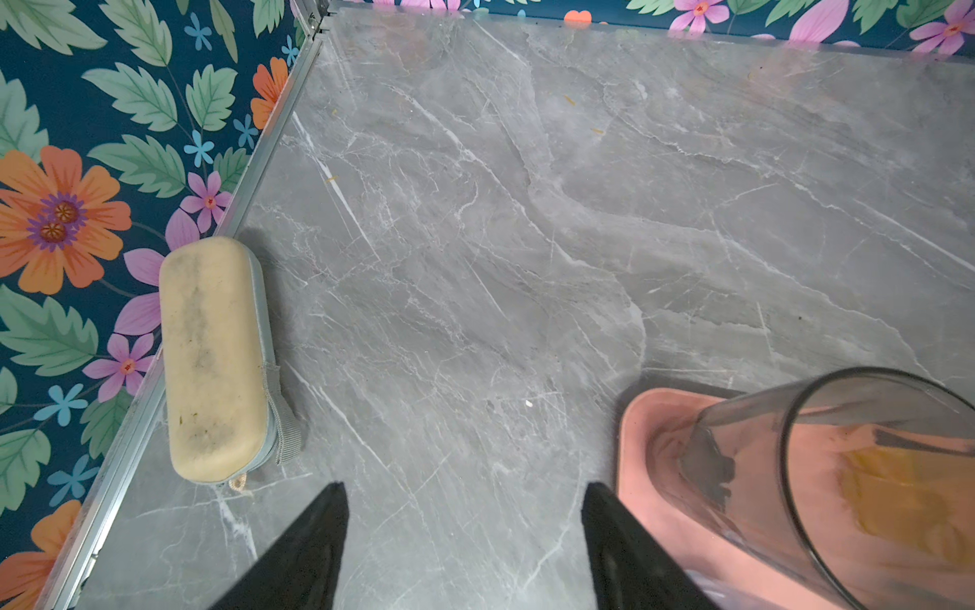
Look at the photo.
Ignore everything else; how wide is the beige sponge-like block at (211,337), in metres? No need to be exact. 0.07 m
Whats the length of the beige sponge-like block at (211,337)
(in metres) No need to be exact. 0.17 m
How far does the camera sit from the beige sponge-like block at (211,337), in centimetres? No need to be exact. 25 cm
